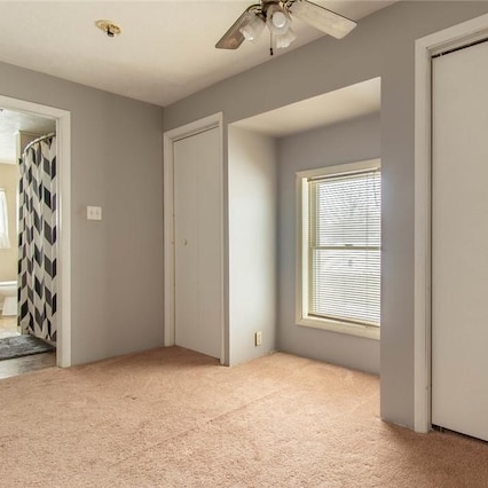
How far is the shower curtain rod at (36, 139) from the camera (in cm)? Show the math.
Edges: (20, 138), (54, 137)
Physical size: about 37.9 cm
Size in the image = sqrt((54 - 20)^2 + (138 - 137)^2) = 34 px
Focal length: about 380 px
Depth = focal length * physical size / size in the image = 380 * 37.9 / 34 = 423.6 cm
